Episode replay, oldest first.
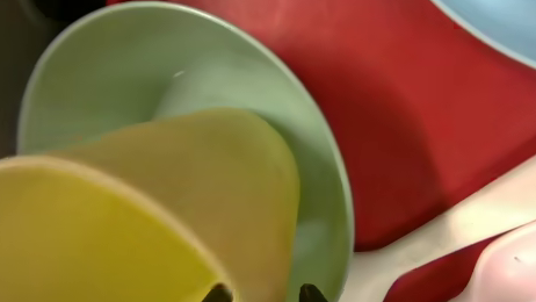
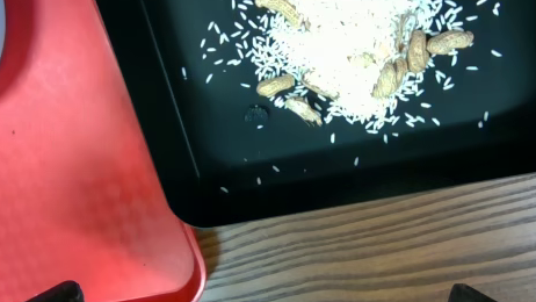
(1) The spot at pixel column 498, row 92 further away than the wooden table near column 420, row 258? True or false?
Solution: False.
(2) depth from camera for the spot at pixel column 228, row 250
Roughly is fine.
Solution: 30 cm.
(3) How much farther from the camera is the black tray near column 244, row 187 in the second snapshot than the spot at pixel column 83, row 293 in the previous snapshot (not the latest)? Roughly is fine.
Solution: 17 cm.
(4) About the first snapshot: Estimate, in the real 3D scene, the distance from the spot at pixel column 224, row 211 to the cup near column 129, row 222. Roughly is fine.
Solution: 6 cm.
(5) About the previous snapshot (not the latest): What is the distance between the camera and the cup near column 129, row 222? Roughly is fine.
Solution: 12 cm.
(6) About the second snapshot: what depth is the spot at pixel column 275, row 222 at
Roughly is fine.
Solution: 29 cm.
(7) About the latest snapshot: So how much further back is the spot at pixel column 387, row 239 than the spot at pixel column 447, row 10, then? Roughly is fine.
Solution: 5 cm.
